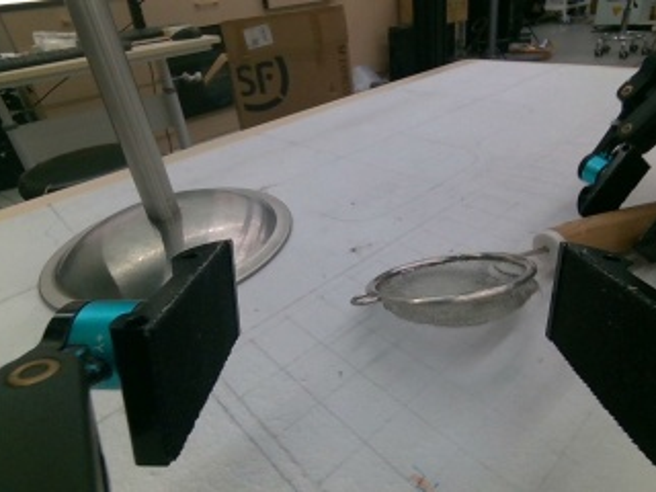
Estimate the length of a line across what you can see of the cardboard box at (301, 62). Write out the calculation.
Physical size ≈ 48.9 cm
Opposite edges: (233, 74), (346, 55)
Size in the image = √((346 - 233)² + (74 - 55)²) = 115 px
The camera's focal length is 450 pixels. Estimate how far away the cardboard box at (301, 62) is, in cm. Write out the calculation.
Distance from the camera = focal length · physical size / size in the image = 450 · 48.9 / 115 = 191.3 cm
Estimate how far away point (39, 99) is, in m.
1.722
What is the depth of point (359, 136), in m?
0.421
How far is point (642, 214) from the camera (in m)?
0.209
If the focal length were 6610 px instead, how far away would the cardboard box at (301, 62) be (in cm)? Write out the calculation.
Distance from the camera = focal length · physical size / size in the image = 6610 · 48.9 / 115 = 2810.7 cm
